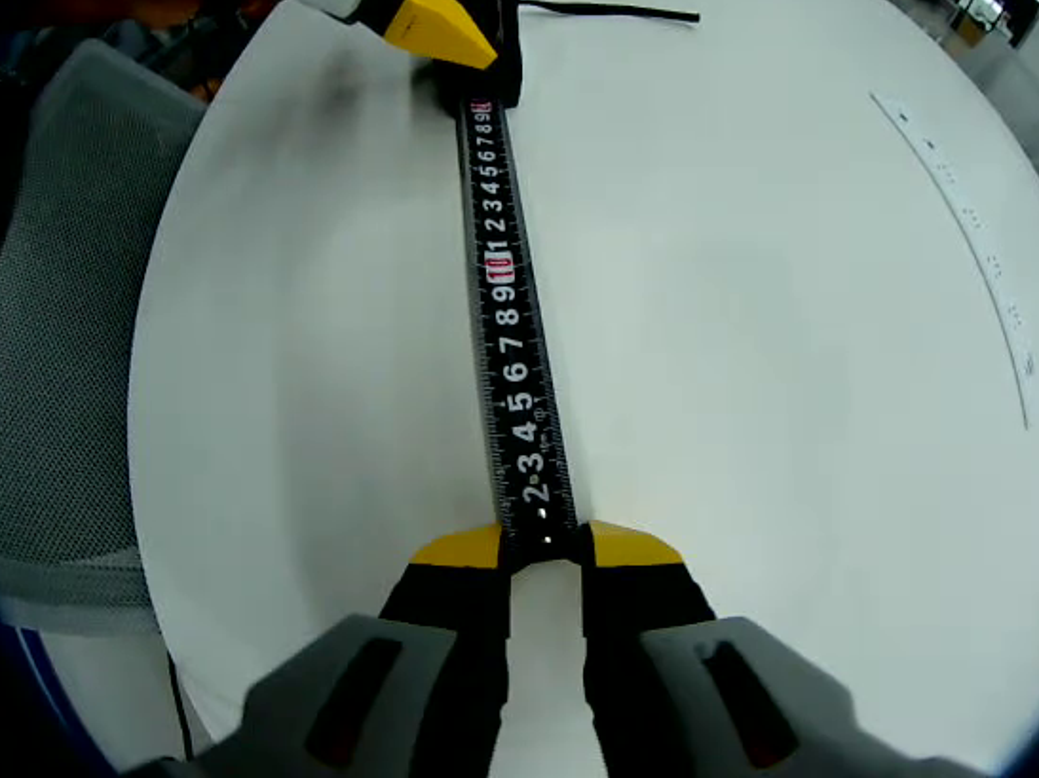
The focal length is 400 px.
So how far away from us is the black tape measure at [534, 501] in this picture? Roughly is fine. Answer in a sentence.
The picture puts the black tape measure at [534, 501] at a depth of 4 in.
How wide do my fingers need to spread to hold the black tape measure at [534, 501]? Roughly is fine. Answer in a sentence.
From the image, the width of the black tape measure at [534, 501] is estimated at 1 in.
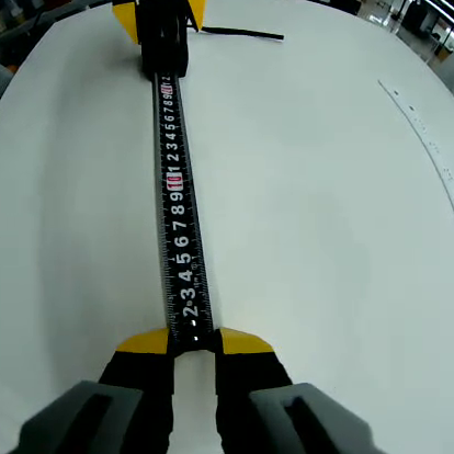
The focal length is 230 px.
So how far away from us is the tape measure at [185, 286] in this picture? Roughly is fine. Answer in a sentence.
The picture puts the tape measure at [185, 286] at a depth of 5 in.
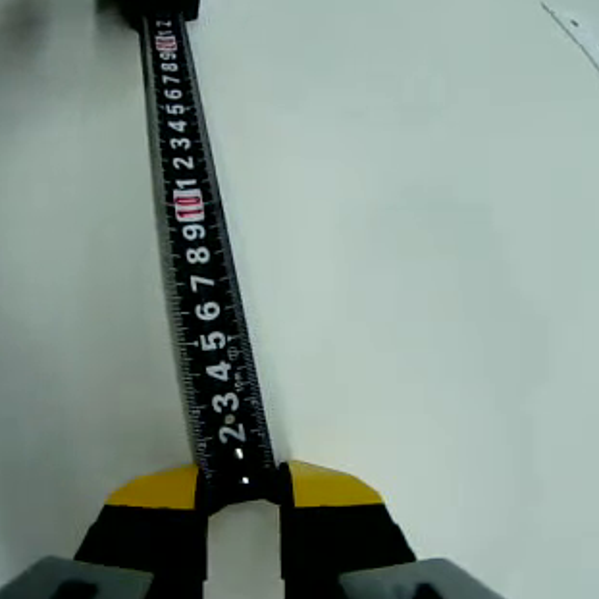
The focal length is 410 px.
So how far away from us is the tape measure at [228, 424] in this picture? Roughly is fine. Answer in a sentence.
The picture puts the tape measure at [228, 424] at a depth of 4 in.
